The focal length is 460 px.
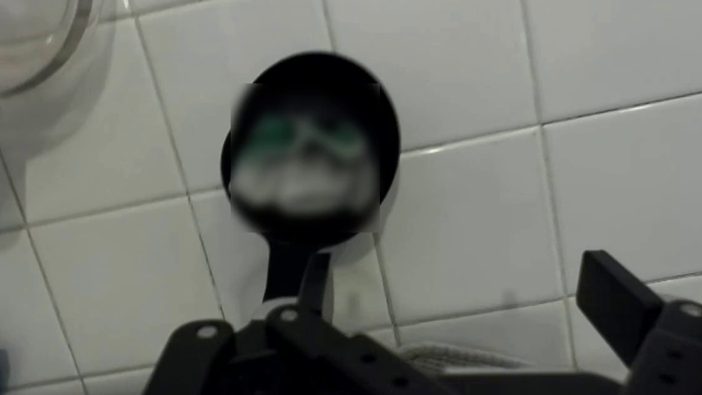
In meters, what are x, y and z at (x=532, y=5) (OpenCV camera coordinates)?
(0.105, -0.111, 0.265)

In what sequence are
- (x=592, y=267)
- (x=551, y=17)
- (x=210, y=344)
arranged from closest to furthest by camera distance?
(x=210, y=344) < (x=592, y=267) < (x=551, y=17)

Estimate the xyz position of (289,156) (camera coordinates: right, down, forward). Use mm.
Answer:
(-29, -19, 221)

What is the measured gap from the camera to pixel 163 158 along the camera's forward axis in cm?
29.8

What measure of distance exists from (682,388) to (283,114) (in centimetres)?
18.5

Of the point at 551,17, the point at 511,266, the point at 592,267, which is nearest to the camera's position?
the point at 592,267

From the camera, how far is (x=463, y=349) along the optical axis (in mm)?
294

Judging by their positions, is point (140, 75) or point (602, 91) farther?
point (140, 75)

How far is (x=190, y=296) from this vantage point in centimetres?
30.9

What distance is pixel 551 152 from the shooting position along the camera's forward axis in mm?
274

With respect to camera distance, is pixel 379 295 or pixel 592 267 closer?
pixel 592 267

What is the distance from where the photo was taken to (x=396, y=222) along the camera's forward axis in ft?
0.948

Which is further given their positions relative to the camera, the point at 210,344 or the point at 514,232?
the point at 514,232

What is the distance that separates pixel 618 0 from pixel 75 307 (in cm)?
39.2

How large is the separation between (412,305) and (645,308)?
0.608 feet

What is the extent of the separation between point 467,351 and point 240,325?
0.151m

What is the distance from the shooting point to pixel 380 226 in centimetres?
29.0

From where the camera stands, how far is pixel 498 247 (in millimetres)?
285

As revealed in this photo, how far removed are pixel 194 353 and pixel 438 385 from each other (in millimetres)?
53

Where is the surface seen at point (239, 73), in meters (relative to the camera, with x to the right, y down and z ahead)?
(-0.068, -0.076, 0.286)

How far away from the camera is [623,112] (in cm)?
26.6

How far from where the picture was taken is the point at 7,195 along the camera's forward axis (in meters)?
0.312

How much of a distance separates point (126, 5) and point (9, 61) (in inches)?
2.99
